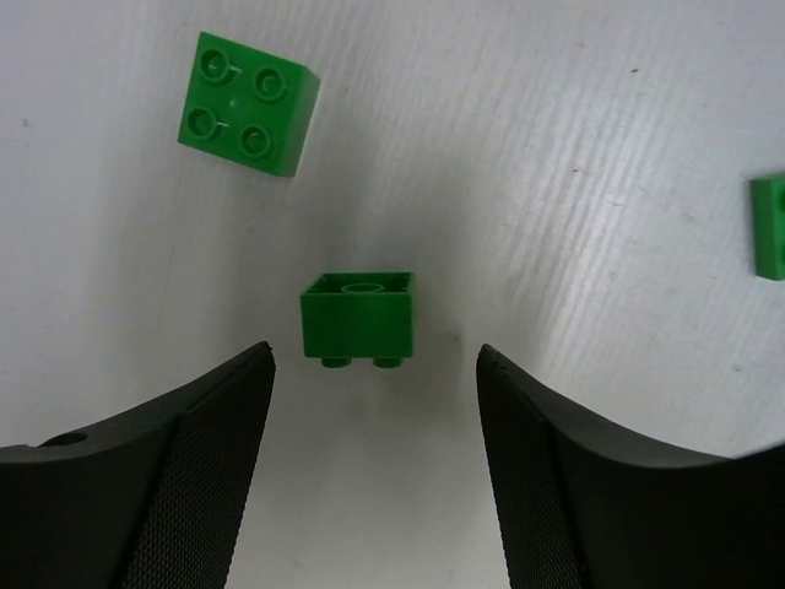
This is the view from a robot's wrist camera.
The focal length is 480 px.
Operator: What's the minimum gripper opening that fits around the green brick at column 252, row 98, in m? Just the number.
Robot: 0.034
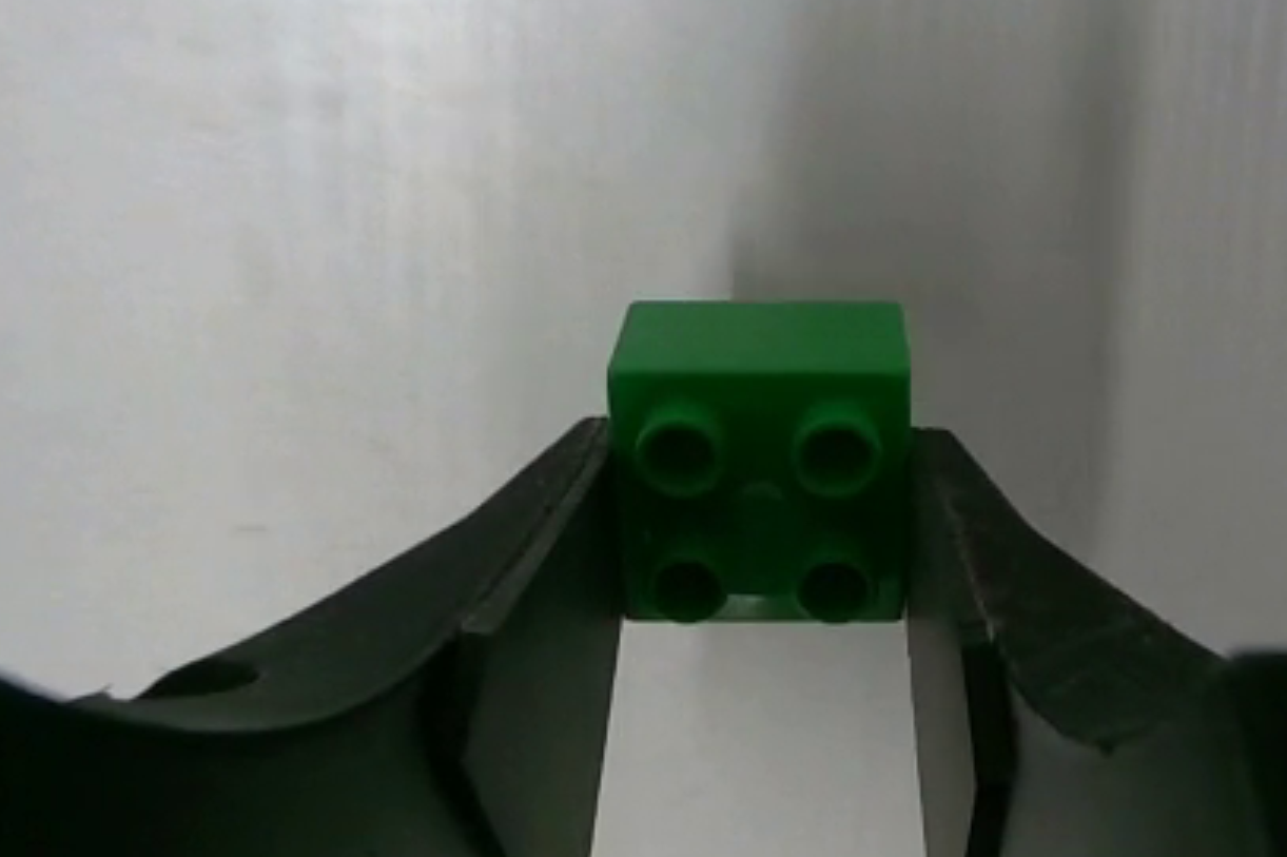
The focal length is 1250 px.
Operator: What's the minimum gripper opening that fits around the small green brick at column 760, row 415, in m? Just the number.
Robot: 0.030
